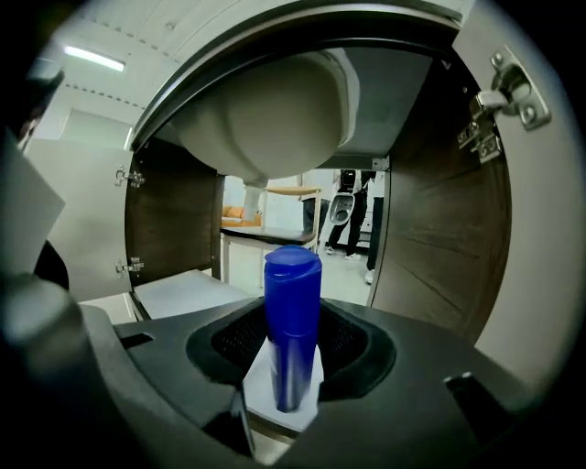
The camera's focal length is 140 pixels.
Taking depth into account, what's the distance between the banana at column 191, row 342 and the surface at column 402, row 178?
no banana in view

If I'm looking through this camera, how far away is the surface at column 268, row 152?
0.265 m

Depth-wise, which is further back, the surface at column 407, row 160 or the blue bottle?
the surface at column 407, row 160

